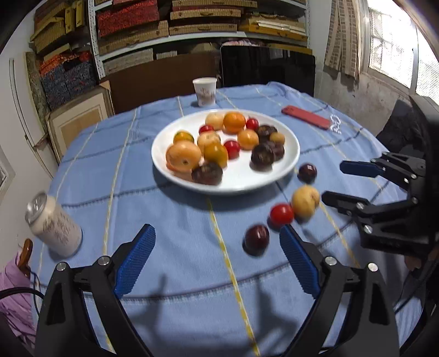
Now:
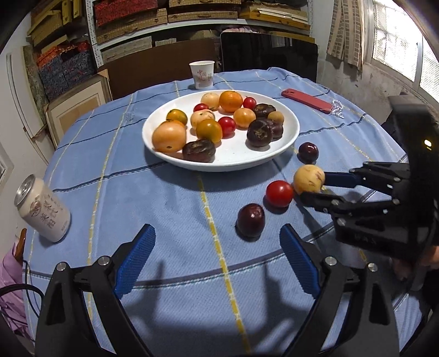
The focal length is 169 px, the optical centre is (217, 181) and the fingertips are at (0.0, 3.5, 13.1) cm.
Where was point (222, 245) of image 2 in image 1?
[231, 261]
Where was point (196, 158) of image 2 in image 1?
[205, 181]
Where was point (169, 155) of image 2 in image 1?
[180, 177]
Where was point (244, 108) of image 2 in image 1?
[247, 129]
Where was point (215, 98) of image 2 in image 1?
[219, 119]
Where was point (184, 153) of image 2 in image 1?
[193, 177]
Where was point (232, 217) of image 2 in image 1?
[240, 236]
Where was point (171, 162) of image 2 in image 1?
[180, 185]
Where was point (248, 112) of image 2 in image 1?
[252, 134]
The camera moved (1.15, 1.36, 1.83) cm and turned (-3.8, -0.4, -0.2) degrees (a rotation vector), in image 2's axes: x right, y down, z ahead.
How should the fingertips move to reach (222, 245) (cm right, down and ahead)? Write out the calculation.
In image 1: (231, 261)
Lens distortion: small
With the camera's turn undone = (231, 261) rotated by (3.8, 0.4, 0.2) degrees = (232, 248)
Shift in x = 232 - 222 = 10 px
Pixels from centre = 232 - 217 = 15 px
Depth = (focal length * move right - pixels from centre * move ahead) / shift = (169 * 1.15 - 15 * 1.83) / 10 = (194.35 - 27.45) / 10 = 166.9 / 10 = 16.7 cm
Right of the camera ~ 0.6 cm
Down from the camera ~ 6.6 cm
Offset = (right, down, depth) - fingertips = (0.6, 6.6, 16.7) - (0.0, 3.5, 13.1) = (0.6, 3.1, 3.6) cm
Between the fingers? no
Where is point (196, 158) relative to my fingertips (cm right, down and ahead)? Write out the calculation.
In image 1: (205, 181)
Lens distortion: small
With the camera's turn undone = (205, 181) rotated by (3.8, 0.4, 0.2) degrees = (206, 170)
Shift in y = 170 - 158 = 12 px
Pixels from centre = 170 - 181 = -11 px
Depth = (focal length * move down - pixels from centre * move ahead) / shift = (169 * 1.36 - (-11) * 1.83) / 12 = (229.84 - (-20.13)) / 12 = 249.97 / 12 = 20.8 cm
Right of the camera = (x - centre x) * depth / focal length = (196 - 217) * 20.8 / 169 = -2.6 cm
Down from the camera = (y - centre y) * depth / focal length = (158 - 181) * 20.8 / 169 = -2.8 cm
Offset = (right, down, depth) - fingertips = (-2.6, -2.8, 20.8) - (0.0, 3.5, 13.1) = (-2.6, -6.3, 7.7) cm
Between the fingers? no
